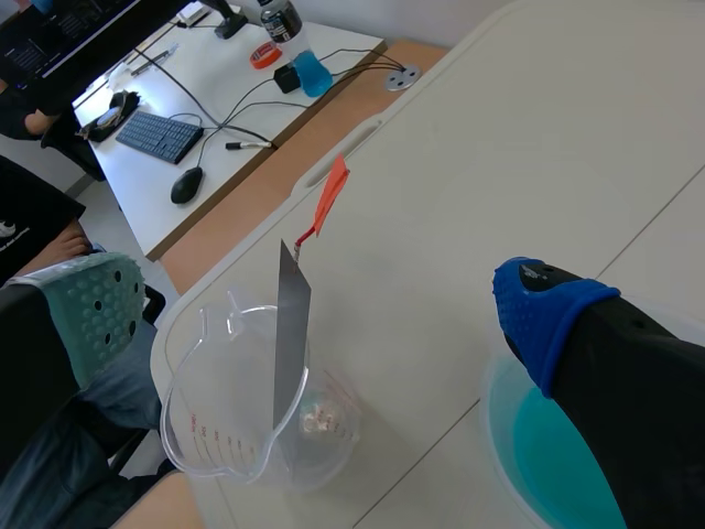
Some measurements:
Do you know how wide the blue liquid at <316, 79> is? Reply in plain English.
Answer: About 2.3 in, judging by the image.
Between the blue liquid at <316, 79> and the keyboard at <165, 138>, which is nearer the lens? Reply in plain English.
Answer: the blue liquid
